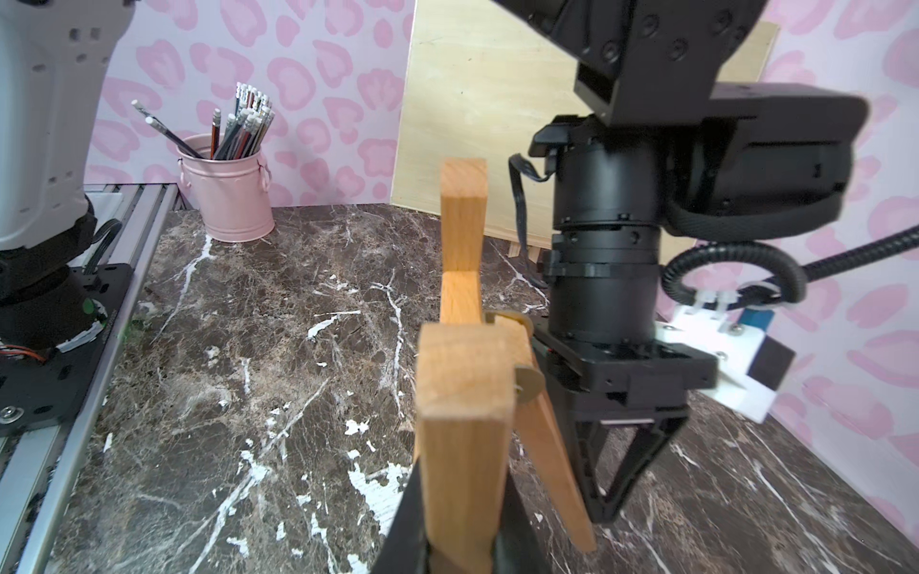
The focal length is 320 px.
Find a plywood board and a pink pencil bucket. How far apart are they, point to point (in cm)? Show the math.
Plywood board: pixel (489, 84), depth ≈ 42.1 cm
Pink pencil bucket: pixel (228, 186), depth ≈ 42.3 cm
Gap across the image ≈ 36.6 cm
Depth gap = 42.3 - 42.1 = 0.2 cm
Total distance = √(gap across the image² + depth gap²) = √(36.6² + 0.2²) = 36.6 cm
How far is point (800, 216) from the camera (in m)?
0.149
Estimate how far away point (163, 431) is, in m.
0.278
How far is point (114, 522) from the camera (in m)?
0.231
